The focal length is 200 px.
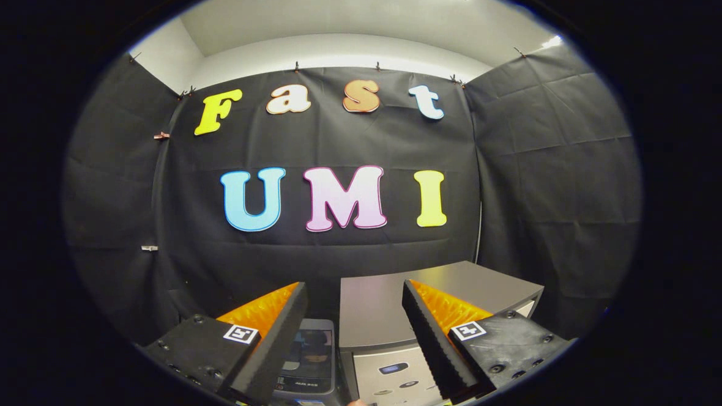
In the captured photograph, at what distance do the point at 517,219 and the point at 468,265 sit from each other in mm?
566

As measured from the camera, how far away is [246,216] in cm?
79.2

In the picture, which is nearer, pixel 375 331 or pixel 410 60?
pixel 375 331

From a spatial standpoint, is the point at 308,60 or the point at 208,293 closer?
the point at 208,293

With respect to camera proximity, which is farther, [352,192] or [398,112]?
[398,112]

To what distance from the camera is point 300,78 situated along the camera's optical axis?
3.002ft

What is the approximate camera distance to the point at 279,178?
2.745 feet

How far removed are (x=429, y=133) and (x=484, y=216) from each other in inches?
23.64

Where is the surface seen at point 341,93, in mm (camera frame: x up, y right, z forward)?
(678, -99, 931)

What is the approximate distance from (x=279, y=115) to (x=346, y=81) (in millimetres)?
443

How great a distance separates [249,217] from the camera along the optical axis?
0.794 metres

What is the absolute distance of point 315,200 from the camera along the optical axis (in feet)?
2.792

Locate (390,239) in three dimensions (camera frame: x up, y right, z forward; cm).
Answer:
(-18.7, 13.4, 88.1)

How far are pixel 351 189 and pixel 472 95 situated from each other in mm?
1110

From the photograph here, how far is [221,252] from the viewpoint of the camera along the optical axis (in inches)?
29.58

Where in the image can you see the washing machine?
(472, 282)

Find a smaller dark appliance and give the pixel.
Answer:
[312,358]

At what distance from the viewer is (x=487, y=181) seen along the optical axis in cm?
96.0

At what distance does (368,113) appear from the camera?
0.941m
